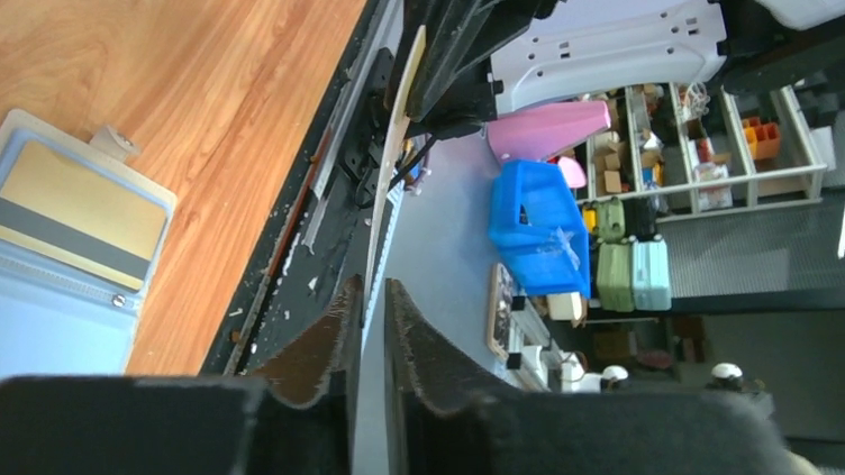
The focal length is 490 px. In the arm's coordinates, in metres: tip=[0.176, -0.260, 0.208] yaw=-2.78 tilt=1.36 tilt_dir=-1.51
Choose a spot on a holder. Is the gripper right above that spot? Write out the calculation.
Holder: at (16, 323)
Spot straight below the gripper: (79, 322)
Error right in the picture ~ -0.029 m
Error up in the picture ~ -0.003 m
Picture right, in the arm's axes = (cos(yaw), sin(yaw)) = (cos(-2.78), sin(-2.78)) = (-0.935, -0.354)
Picture up, in the arm's axes = (-sin(yaw), cos(yaw)) = (0.354, -0.935)
Move = error right * picture right + error up * picture up = -0.029 * (-0.935, -0.354) + (-0.003) * (0.354, -0.935) = (0.026, 0.013) m
New position = tip + move = (0.176, -0.260) + (0.026, 0.013) = (0.202, -0.247) m
Length of the move = sqrt(0.026**2 + 0.013**2) = 0.029 m
Lined up (within 0.02 m)? 0.029 >= 0.02, so no
